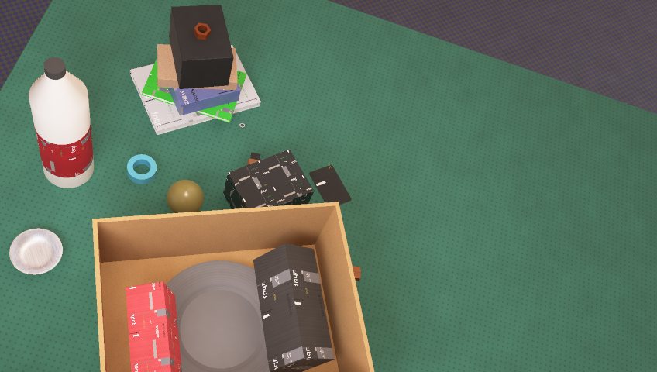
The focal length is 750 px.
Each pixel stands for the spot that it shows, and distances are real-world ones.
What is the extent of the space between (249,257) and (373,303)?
0.242 m

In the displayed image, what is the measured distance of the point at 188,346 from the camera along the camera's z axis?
1.271m

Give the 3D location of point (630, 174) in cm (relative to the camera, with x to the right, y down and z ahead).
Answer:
(67.3, -2.5, 167.8)

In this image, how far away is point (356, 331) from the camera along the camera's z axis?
3.951 feet

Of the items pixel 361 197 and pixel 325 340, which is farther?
pixel 361 197

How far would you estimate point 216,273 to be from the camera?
1334mm

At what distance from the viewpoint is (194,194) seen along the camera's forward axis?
1.341 metres

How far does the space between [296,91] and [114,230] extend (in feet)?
1.756

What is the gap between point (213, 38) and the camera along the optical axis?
4.483 feet

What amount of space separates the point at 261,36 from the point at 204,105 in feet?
0.822

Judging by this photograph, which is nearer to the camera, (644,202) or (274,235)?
(274,235)

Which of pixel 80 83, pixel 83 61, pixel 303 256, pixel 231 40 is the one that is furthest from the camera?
pixel 231 40

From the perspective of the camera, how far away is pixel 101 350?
1.076m

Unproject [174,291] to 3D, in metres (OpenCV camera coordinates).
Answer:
(-0.266, 0.181, 1.301)

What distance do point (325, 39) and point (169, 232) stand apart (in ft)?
2.063

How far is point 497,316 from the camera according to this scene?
4.718ft

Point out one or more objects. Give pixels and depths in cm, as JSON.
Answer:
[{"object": "plate", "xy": [219, 318], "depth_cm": 130.4}, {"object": "box", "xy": [199, 53], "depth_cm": 134.4}, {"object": "bottle", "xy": [62, 125], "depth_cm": 117.7}]

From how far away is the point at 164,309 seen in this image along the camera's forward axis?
1174mm
